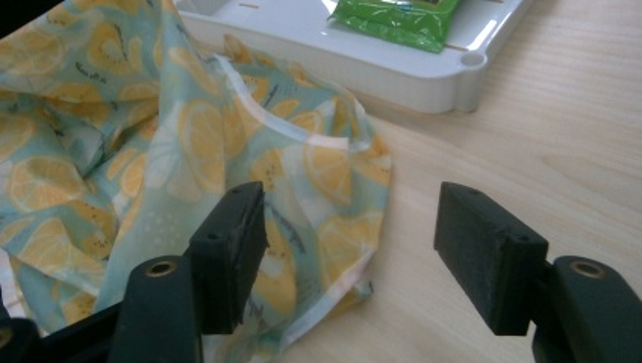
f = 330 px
Q: What depth would a depth sensor at the camera report for point (288,331)?
(A) 0.16 metres
(B) 0.10 metres
(C) 0.06 metres
A: A
Q: What distance separates point (232,17) from the camera?
(A) 0.25 metres
(B) 0.51 metres
(C) 0.36 metres
(D) 0.17 metres
A: C
Q: Which one is more in the foreground, point (296,96) or point (56,145)?
(A) point (56,145)
(B) point (296,96)
A: B
Q: Tell me the distance from the camera to point (330,62).
(A) 0.24 metres
(B) 0.16 metres
A: A
Q: How distant is point (330,62) from point (67,247)?
(A) 0.12 metres
(B) 0.22 metres
A: B
Q: What's the distance from my viewpoint to point (420,103)?
(A) 0.11 metres
(B) 0.21 metres
A: B
Q: Point (67,247) closer than 0.5 metres to the lens?
(A) No
(B) Yes
A: B
